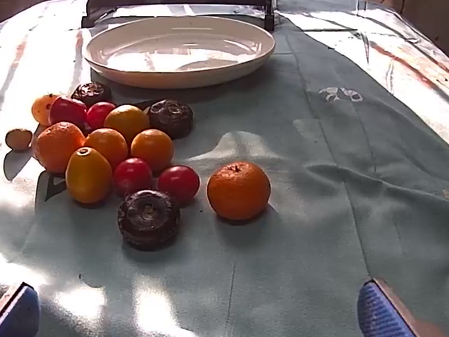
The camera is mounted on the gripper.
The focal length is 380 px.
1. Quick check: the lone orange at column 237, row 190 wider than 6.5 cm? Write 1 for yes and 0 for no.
0
